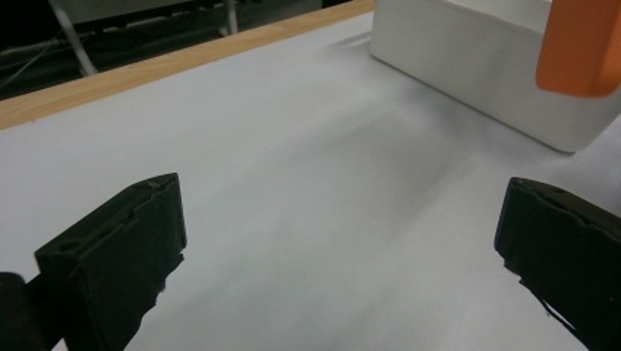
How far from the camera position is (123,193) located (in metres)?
0.076

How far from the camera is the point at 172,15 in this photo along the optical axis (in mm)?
1992

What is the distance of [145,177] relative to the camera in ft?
0.862

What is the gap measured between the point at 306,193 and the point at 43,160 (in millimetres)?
229

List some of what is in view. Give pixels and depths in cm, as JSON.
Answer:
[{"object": "orange case", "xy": [582, 44], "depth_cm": 18.1}]

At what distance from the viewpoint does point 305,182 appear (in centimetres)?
26.7

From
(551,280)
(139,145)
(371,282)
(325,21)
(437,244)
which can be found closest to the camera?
(551,280)

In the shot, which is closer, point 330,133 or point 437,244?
point 437,244

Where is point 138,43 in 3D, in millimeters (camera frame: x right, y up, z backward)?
(-978, 754, -1792)

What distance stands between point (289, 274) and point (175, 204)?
141mm

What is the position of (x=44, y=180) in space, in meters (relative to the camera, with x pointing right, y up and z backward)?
(-0.215, -0.004, -0.255)

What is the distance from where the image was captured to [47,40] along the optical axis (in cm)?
166.0

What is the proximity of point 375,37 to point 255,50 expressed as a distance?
0.158 metres

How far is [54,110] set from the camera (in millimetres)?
346

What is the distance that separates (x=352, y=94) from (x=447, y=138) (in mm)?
114

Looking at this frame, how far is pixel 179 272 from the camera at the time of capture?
20.7cm

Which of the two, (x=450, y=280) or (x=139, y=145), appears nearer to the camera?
(x=450, y=280)

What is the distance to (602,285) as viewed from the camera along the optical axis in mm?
63
